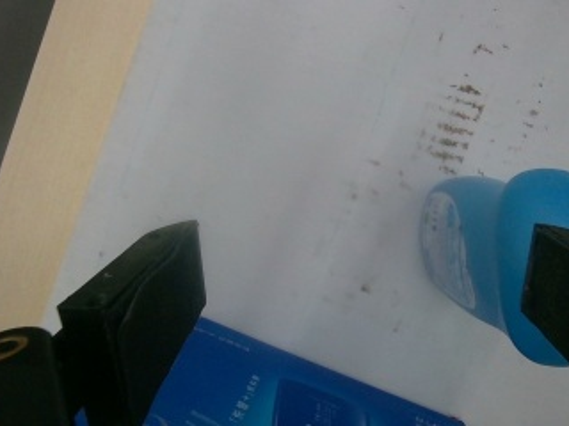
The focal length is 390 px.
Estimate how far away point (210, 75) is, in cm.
31.3
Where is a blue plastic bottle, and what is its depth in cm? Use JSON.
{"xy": [482, 213], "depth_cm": 18.9}
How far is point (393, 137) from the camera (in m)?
0.311
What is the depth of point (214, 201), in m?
0.319
